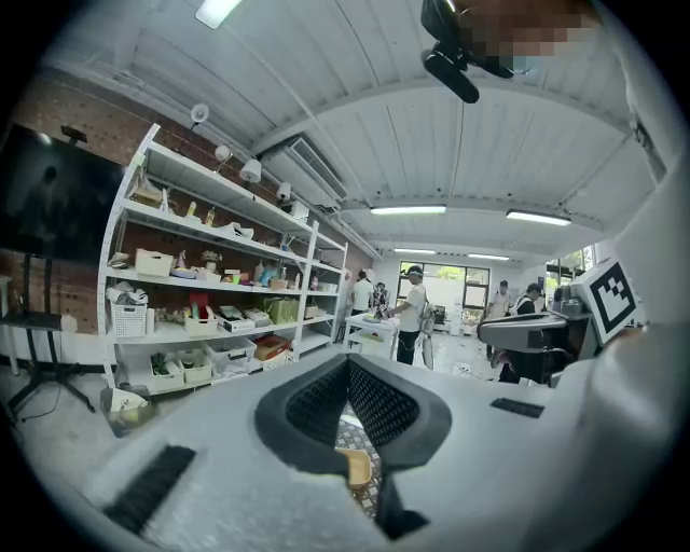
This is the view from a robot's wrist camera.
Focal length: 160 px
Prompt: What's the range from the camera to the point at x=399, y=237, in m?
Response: 4.5 meters or so.

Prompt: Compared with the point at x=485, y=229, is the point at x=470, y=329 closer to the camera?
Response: no

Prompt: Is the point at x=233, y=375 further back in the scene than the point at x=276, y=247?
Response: no

